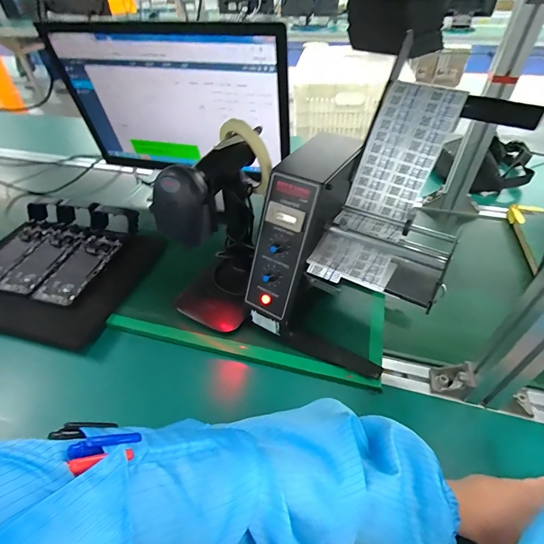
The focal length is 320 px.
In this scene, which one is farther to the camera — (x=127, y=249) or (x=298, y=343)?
(x=127, y=249)

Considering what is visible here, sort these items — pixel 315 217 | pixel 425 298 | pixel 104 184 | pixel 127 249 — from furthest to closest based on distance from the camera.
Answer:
pixel 104 184, pixel 127 249, pixel 315 217, pixel 425 298

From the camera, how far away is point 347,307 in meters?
0.496

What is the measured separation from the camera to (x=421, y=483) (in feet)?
0.941

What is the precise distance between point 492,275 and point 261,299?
0.530 metres

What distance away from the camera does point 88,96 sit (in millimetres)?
617

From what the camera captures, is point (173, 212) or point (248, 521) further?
point (173, 212)

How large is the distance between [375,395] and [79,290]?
0.473m

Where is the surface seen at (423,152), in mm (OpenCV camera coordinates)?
(181, -143, 385)

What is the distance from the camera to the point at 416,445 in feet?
0.989

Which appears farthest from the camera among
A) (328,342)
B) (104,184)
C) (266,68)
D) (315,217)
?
(104,184)

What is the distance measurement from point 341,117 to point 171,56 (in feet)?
3.184

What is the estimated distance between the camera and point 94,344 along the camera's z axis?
1.589ft

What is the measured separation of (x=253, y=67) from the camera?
1.667ft

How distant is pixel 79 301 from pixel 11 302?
0.108m

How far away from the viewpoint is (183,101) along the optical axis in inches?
23.43

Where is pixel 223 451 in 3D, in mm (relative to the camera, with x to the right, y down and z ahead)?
(-39, 144, 259)

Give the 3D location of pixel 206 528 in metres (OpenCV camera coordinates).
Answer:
(-0.043, 0.171, 0.215)

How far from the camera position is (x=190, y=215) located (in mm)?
359

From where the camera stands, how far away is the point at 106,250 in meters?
0.579

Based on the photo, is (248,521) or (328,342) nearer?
(248,521)

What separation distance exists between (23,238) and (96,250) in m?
0.164

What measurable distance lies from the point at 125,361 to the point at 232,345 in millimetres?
162
